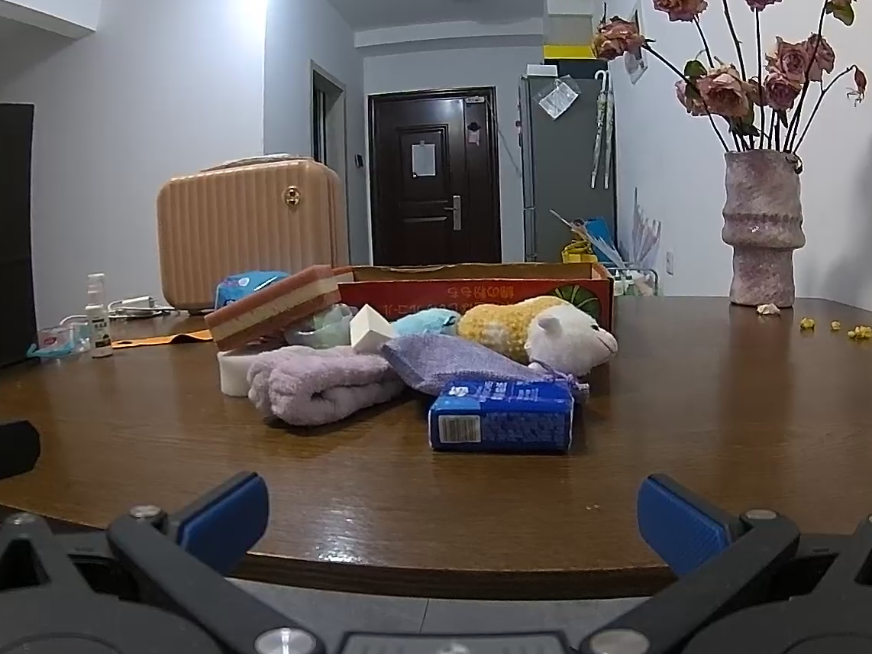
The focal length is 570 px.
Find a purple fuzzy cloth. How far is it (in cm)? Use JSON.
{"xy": [298, 384], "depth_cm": 32.9}
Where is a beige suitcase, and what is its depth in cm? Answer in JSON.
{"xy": [272, 212], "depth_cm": 83.0}
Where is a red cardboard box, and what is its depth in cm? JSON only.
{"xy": [460, 287], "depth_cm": 51.2}
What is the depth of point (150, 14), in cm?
280.1
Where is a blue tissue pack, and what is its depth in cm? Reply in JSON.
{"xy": [476, 415], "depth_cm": 29.5}
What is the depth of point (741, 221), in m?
0.768
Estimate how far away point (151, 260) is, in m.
3.092
